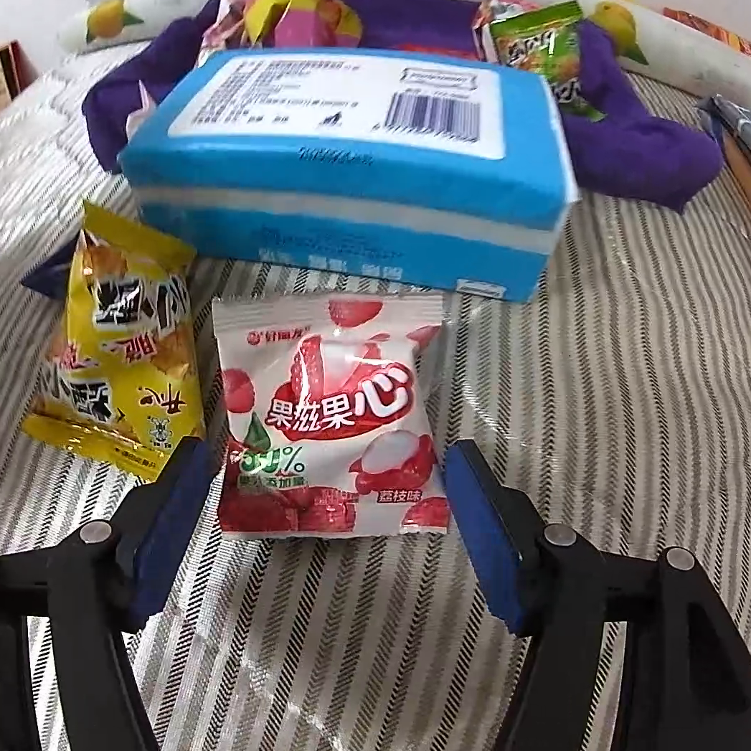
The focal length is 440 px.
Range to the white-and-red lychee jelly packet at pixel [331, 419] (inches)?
~4.6 in.

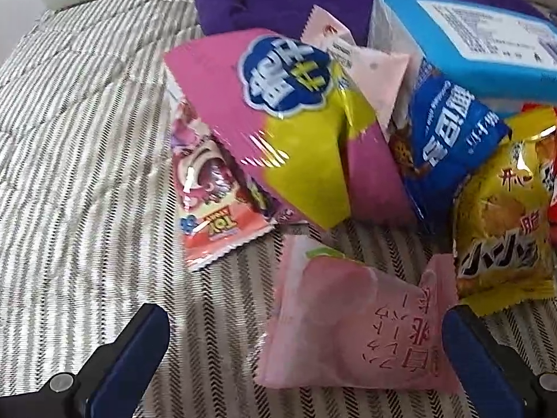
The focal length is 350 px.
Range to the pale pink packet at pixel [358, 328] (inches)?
~4.4 in.

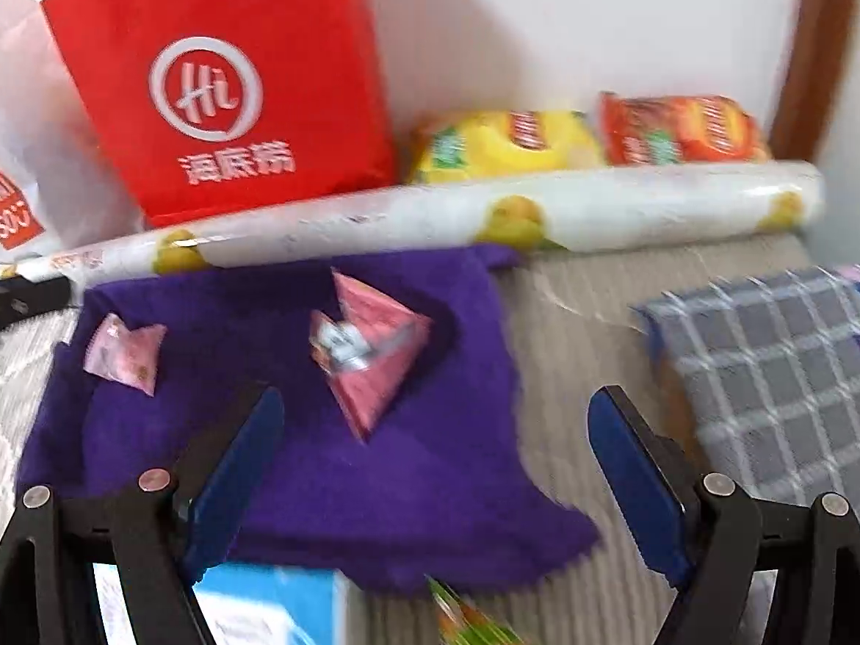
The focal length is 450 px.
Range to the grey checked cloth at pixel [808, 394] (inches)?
~8.0 in.

